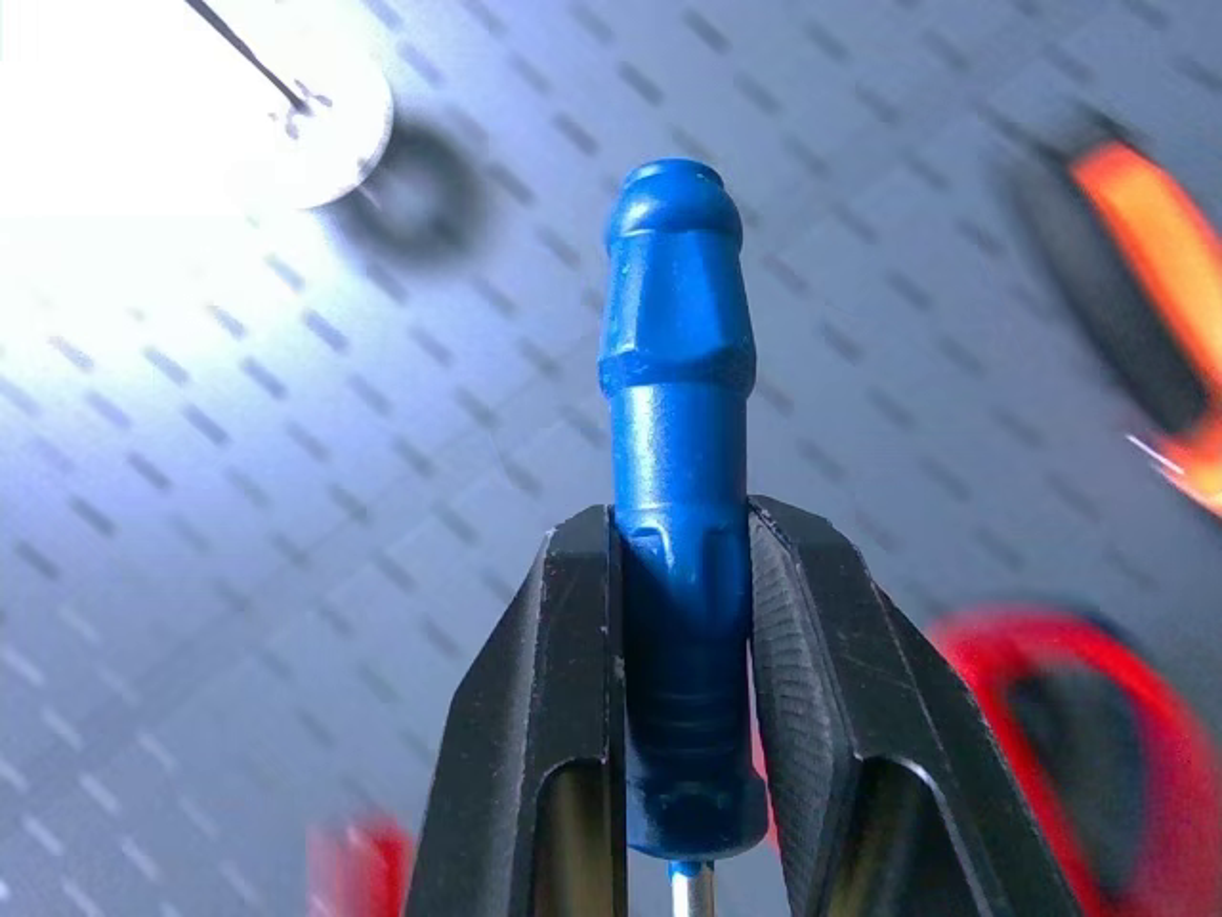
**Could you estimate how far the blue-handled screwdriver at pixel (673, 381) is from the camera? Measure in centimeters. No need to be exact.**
approximately 10 centimeters

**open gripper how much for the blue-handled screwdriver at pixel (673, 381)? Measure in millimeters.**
approximately 17 millimeters

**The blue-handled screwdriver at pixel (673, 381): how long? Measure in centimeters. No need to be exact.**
approximately 9 centimeters

